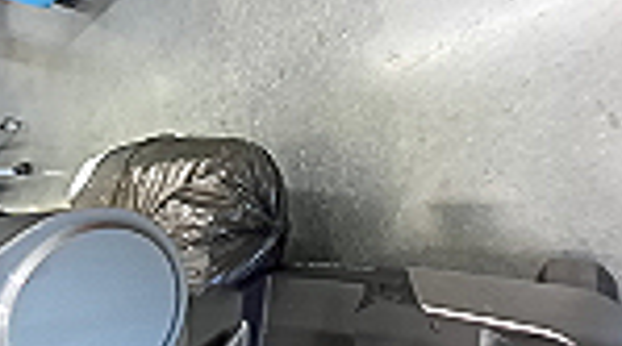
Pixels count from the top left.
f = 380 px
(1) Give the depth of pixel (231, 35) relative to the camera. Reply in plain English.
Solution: It's about 96.1 centimetres away.
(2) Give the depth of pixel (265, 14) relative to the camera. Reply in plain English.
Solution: It's about 88.7 centimetres away.
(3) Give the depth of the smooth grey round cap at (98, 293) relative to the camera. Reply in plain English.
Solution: It's about 25.8 centimetres away.
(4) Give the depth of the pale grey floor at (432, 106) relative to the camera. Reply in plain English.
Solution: It's about 63.9 centimetres away.
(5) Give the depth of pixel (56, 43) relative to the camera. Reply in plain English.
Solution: It's about 171.8 centimetres away.
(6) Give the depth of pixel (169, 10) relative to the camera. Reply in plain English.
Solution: It's about 115.1 centimetres away.
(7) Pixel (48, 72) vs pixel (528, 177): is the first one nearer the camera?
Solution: no
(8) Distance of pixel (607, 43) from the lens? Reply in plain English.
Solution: Roughly 49.9 centimetres.
